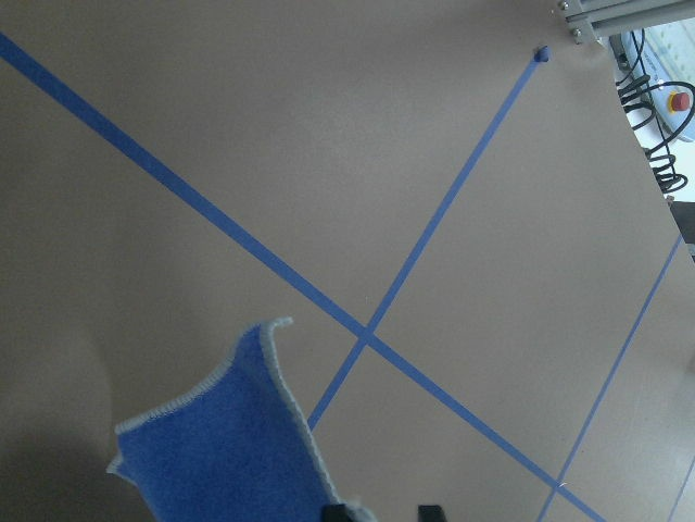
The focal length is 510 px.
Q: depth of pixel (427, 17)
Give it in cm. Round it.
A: Looks like 41 centimetres.
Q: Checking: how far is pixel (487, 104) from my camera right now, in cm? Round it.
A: Close to 47 centimetres.
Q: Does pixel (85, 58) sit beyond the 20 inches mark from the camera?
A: No.
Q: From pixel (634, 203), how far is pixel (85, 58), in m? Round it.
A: About 0.63 metres.
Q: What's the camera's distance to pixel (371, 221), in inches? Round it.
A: Pixel (371, 221) sits about 16 inches away.
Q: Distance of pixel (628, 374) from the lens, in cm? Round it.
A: Approximately 70 centimetres.
